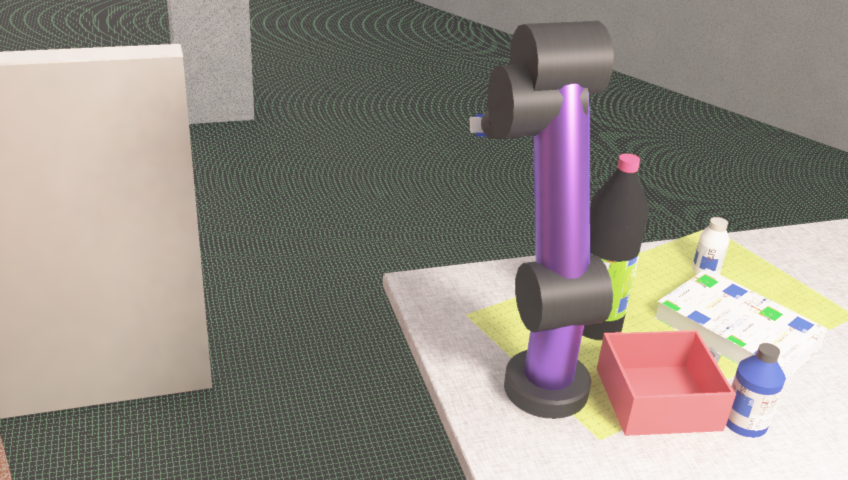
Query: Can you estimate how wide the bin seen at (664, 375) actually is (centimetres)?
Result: 18 centimeters
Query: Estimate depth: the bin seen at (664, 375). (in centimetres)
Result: 140 centimeters
